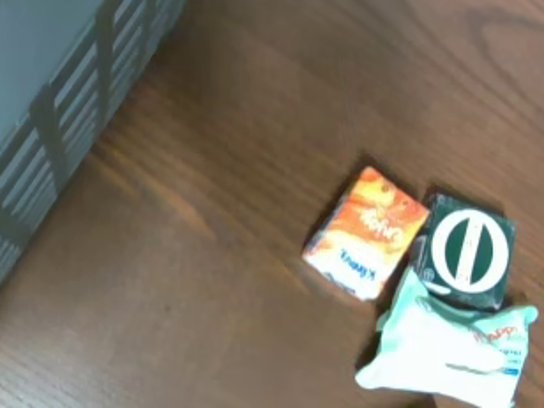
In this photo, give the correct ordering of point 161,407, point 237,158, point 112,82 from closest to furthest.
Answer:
point 112,82
point 161,407
point 237,158

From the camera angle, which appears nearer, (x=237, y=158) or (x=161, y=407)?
(x=161, y=407)

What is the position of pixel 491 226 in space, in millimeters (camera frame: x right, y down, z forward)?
(149, 16, 402)

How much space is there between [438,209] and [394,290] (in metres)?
0.063

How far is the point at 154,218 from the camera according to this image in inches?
14.74

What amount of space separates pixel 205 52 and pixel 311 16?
0.084 metres

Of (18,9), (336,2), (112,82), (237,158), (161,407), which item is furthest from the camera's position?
(336,2)

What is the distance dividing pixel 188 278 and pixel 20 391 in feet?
0.410

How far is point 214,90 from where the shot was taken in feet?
1.319

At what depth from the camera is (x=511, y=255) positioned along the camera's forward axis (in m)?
0.402

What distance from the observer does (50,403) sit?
33.7 cm

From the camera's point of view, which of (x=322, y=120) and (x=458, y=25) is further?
(x=458, y=25)

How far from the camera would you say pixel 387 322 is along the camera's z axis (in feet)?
1.213

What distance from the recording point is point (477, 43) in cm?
46.0

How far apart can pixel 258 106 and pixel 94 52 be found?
21.9 centimetres

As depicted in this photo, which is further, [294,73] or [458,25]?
[458,25]

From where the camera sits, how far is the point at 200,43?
40.7 cm

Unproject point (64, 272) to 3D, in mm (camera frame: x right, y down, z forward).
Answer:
(-132, 44, 354)

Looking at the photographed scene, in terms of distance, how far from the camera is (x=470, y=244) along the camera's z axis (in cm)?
39.7

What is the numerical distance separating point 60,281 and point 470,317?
10.54 inches

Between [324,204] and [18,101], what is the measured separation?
309 millimetres

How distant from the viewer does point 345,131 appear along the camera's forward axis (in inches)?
16.49

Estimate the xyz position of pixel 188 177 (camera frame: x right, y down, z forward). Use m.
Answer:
(-0.057, -0.017, 0.385)
